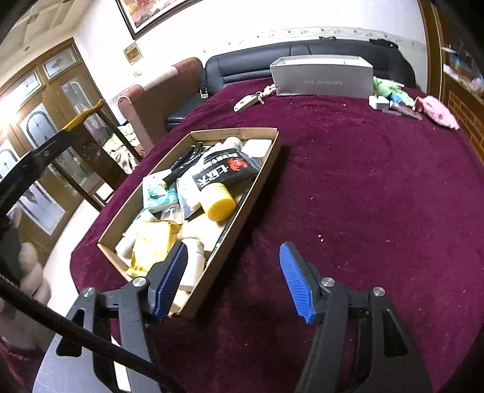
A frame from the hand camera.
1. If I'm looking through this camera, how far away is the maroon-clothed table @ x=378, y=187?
Approximately 0.206 m.
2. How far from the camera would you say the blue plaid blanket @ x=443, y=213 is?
There isn't a blue plaid blanket in this view.
